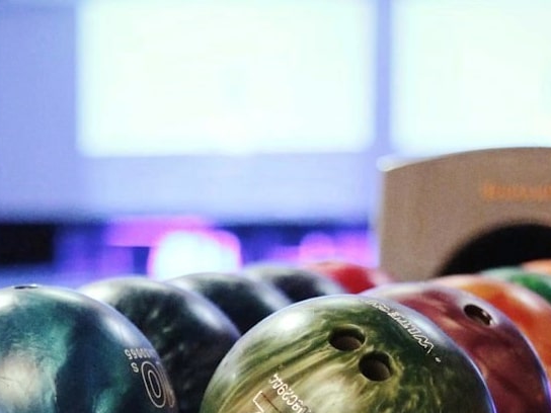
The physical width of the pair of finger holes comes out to 0.02 meters.
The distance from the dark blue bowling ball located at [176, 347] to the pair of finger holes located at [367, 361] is 0.25 meters.
